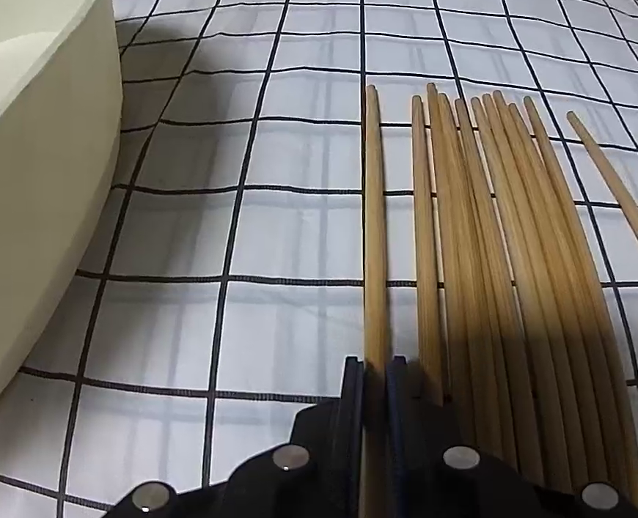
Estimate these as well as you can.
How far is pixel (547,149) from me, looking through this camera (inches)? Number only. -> 6.8
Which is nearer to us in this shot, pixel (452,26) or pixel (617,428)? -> pixel (617,428)
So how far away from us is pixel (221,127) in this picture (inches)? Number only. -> 7.3
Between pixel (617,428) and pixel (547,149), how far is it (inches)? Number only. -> 4.7
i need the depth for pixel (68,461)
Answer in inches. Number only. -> 4.4
